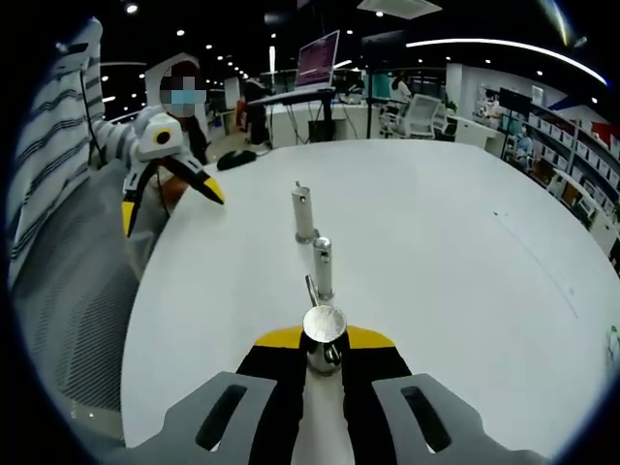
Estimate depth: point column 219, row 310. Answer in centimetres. 17.5 centimetres.
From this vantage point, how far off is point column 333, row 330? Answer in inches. I'd say 3.6 inches.
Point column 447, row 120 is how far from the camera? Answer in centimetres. Somewhere near 254.5 centimetres.
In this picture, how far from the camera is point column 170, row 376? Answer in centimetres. About 11.4 centimetres from the camera.
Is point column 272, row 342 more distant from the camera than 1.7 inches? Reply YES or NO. YES
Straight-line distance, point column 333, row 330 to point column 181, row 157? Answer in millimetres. 314 millimetres
